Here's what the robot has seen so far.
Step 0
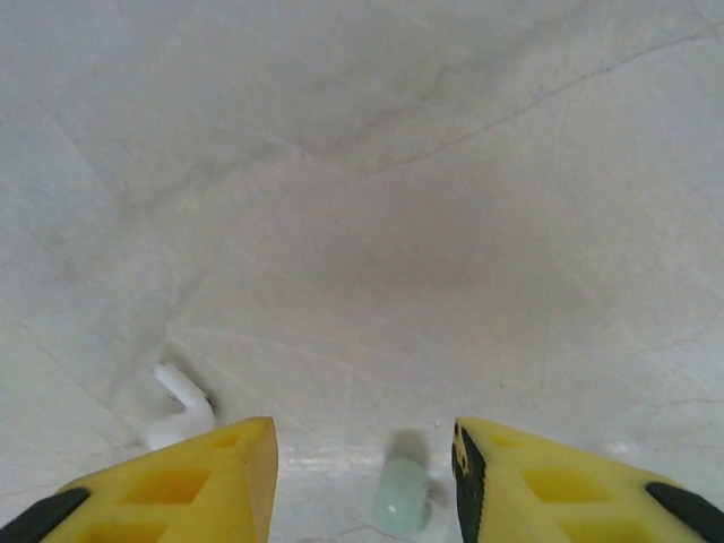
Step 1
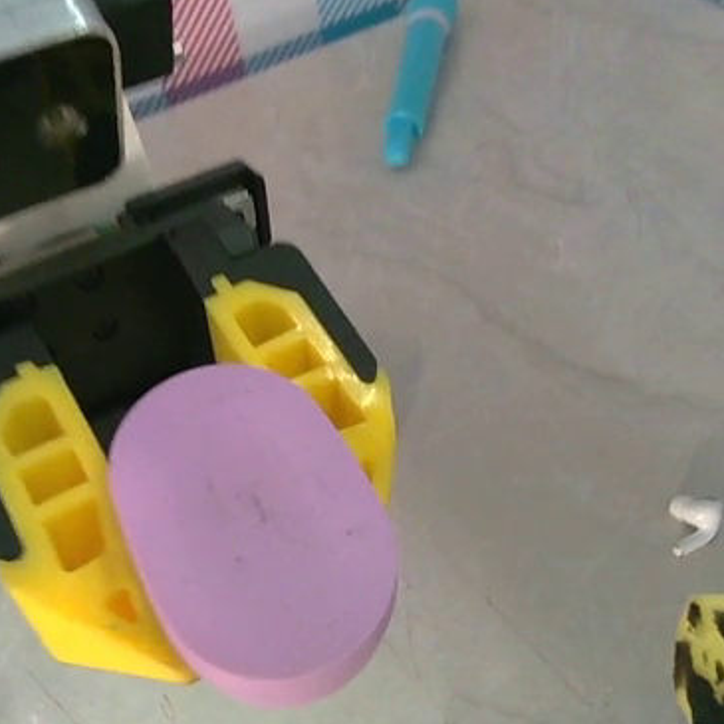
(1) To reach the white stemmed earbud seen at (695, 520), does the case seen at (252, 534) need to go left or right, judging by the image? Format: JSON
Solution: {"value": "right"}
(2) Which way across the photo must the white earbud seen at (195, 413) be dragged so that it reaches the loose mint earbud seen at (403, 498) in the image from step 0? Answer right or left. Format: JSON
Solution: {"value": "right"}
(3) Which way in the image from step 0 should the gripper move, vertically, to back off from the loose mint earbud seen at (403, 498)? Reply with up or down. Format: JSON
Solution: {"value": "up"}
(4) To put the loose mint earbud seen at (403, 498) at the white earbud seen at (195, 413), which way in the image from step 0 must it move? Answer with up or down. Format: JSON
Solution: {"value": "up"}
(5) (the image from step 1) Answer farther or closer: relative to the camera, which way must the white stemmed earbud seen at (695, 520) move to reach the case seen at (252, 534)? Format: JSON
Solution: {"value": "closer"}
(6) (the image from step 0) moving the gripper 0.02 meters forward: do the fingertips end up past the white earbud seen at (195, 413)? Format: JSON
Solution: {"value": false}
